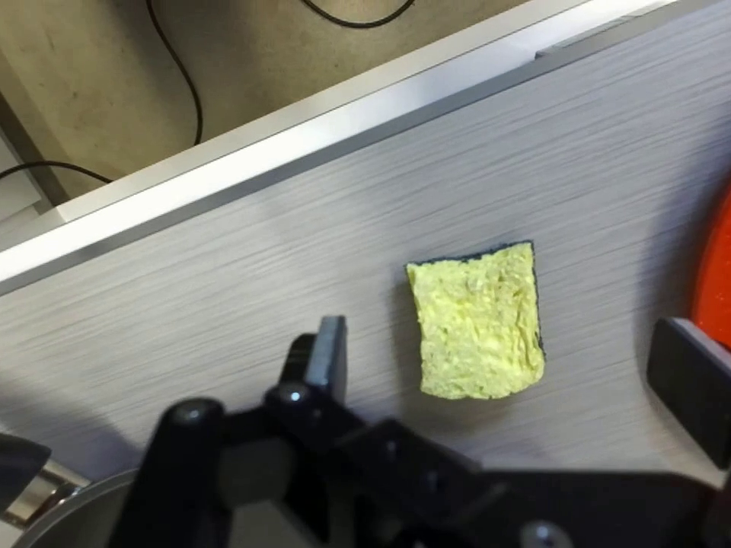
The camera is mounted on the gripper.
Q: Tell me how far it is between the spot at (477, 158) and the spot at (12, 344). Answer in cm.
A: roughly 23 cm
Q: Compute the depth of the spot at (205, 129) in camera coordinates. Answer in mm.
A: roughly 1249 mm
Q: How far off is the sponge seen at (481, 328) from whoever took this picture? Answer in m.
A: roughly 0.23 m
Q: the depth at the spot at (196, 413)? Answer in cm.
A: roughly 11 cm
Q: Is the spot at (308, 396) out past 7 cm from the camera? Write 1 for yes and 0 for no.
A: 1
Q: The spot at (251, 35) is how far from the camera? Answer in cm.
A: roughly 116 cm
